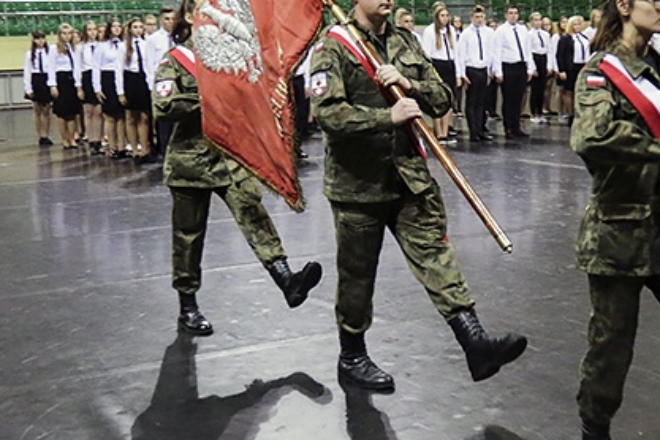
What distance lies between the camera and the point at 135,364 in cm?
535

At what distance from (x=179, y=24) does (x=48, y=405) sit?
6.99ft

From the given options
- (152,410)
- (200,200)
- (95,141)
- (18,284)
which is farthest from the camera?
(95,141)

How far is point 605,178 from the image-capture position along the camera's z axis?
3.70 metres

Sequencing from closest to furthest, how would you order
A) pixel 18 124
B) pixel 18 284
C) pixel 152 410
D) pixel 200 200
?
pixel 152 410 < pixel 200 200 < pixel 18 284 < pixel 18 124

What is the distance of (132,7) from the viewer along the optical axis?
23324mm

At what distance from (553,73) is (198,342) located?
556 inches

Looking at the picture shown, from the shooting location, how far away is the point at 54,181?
12.3 metres

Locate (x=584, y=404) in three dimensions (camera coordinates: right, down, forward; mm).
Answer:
(803, 583, 3869)

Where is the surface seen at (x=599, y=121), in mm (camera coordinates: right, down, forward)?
(792, -293, 3597)

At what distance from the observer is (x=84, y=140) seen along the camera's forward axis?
16112 mm

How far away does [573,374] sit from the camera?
5.12 metres

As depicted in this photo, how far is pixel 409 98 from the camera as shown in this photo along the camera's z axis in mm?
4410

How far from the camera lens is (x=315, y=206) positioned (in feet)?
32.8

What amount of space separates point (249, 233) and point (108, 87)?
8.35 meters

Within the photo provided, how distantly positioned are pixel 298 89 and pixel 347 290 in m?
10.1

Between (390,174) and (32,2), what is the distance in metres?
19.9

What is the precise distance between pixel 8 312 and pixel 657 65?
3930 millimetres

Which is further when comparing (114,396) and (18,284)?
(18,284)

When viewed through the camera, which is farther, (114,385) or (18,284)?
(18,284)

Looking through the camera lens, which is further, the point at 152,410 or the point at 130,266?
the point at 130,266

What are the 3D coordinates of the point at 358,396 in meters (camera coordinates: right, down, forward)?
(0.11, 0.71, 4.83)

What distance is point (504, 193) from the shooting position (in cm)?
1057
